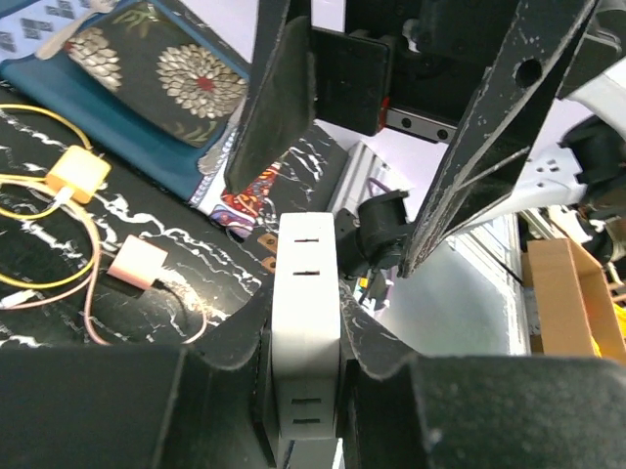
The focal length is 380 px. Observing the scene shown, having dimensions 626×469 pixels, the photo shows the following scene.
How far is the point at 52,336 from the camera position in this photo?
0.33 meters

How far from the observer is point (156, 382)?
36 mm

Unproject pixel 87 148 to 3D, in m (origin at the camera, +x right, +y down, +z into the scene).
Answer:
(-0.254, -0.101, 0.423)

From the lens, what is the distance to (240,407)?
2.42 inches

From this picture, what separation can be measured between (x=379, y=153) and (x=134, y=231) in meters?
0.55

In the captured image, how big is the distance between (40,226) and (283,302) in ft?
1.22

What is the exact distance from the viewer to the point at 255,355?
0.260 feet

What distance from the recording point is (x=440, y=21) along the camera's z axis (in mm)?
157

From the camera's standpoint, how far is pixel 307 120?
212 mm

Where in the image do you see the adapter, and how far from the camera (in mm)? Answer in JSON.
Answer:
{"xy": [305, 254], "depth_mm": 109}

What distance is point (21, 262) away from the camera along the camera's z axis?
0.34 meters

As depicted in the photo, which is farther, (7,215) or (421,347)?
(421,347)

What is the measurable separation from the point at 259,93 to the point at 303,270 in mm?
99

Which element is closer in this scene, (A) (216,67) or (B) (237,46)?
(A) (216,67)

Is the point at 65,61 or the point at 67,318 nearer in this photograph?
the point at 67,318

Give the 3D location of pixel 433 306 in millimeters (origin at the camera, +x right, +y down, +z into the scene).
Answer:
(222, 127, 707)

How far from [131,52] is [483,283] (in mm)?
807

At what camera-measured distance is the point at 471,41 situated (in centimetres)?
15.6
